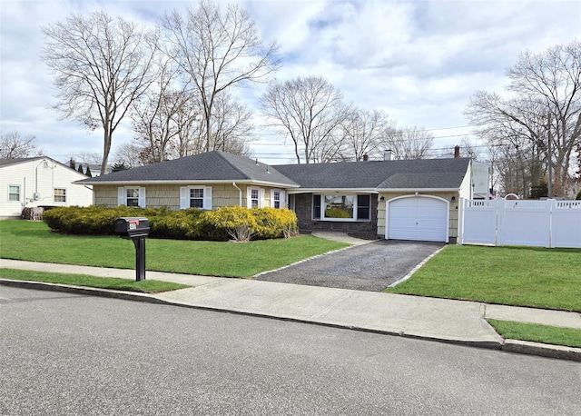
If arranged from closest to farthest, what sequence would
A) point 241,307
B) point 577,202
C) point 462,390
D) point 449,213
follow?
1. point 462,390
2. point 241,307
3. point 577,202
4. point 449,213

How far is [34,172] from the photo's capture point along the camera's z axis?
32.7 m

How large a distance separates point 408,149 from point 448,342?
54219 millimetres

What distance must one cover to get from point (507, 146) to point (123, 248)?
42919 mm

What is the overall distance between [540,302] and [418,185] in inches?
495

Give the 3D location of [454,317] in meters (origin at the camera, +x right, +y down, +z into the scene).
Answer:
(2.57, 1.71, 6.60)

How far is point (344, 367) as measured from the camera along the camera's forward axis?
464cm

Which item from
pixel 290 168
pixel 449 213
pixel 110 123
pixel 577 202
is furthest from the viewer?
pixel 110 123

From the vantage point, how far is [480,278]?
963 centimetres

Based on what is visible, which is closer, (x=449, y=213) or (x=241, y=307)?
(x=241, y=307)

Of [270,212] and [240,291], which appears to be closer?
[240,291]

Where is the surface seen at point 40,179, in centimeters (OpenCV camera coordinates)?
(-1967, -225, 3312)

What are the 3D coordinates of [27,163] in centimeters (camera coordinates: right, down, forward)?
(-1993, -334, 3194)

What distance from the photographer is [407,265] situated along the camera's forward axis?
11.9m

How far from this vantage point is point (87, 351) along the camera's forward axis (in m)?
4.96

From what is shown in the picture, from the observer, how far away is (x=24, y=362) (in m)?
4.55

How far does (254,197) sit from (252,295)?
1317 centimetres

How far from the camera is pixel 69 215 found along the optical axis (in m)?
20.1

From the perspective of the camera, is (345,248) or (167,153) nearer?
(345,248)

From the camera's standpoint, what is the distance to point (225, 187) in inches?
800

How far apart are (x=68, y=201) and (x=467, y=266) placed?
33.3 metres

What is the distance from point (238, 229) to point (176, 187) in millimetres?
5572

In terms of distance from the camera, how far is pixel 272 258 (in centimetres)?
1278
